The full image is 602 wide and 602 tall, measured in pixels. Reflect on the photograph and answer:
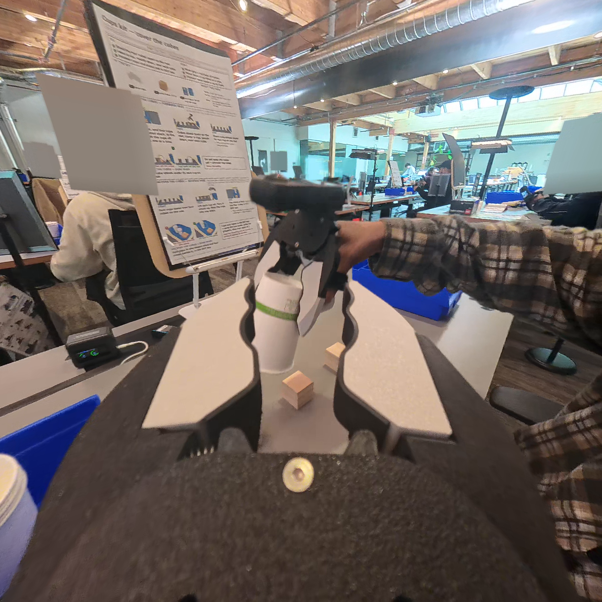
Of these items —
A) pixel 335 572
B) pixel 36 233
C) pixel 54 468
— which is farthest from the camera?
pixel 36 233

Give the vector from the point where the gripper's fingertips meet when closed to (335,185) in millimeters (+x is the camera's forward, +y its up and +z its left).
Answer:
(136, 118, -39)

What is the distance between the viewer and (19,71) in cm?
424.7

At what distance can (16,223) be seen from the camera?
100.9 cm

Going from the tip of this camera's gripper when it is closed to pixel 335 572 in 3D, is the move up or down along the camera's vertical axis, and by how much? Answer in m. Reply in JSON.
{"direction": "down", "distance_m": 0.051}

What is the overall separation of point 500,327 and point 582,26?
4371 millimetres

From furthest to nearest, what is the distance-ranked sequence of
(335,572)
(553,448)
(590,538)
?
(553,448) → (590,538) → (335,572)

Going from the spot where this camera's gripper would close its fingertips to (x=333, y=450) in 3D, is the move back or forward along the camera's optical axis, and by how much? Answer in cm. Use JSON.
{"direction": "forward", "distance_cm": 21.9}

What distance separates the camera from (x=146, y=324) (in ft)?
2.197

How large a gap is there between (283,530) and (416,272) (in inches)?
13.38

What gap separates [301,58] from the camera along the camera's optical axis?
4162mm

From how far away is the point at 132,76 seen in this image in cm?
47.1

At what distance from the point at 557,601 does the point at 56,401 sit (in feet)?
2.069

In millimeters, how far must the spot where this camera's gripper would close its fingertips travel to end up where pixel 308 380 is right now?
327

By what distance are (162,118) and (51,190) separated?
2631 millimetres

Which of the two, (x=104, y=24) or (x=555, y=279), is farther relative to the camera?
(x=104, y=24)

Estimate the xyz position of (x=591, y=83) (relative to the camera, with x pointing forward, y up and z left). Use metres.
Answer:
(4.528, 3.893, -5.208)

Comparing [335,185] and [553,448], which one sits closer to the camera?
[335,185]

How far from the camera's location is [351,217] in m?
3.231

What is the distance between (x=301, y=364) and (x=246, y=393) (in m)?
0.472

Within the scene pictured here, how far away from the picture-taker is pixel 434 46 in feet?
11.056

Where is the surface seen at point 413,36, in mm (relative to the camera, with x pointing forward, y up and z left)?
(3126, 3269, -1395)

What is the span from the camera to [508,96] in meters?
2.737

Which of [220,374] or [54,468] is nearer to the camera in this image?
[220,374]

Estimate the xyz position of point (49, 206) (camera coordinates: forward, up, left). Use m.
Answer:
(2.280, 0.853, 2.274)

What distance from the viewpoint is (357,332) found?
0.300ft

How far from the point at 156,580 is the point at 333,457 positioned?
3.3 centimetres
